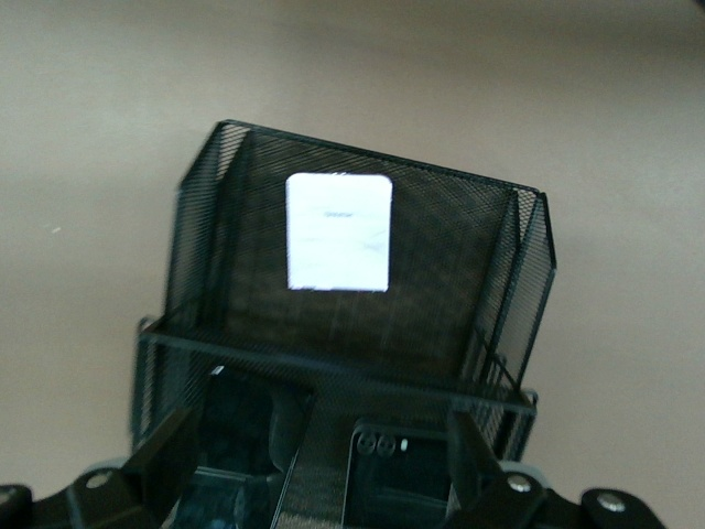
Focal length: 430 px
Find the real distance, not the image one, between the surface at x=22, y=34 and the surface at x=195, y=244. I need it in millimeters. 258
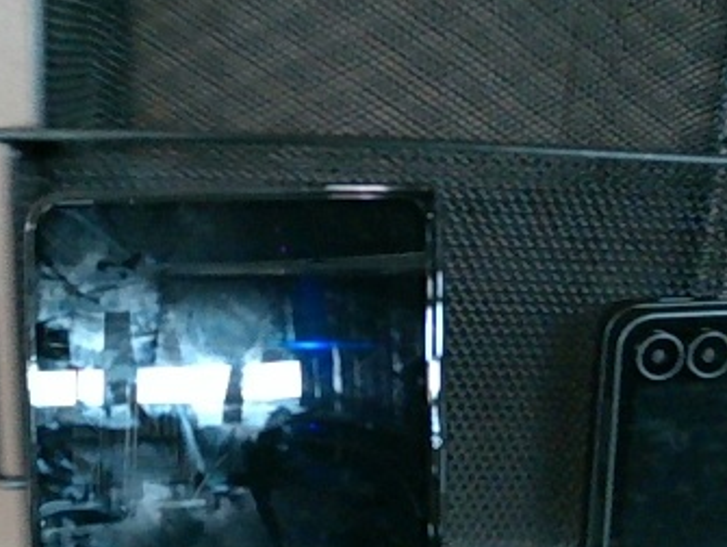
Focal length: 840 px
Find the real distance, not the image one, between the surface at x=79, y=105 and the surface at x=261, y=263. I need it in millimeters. 118
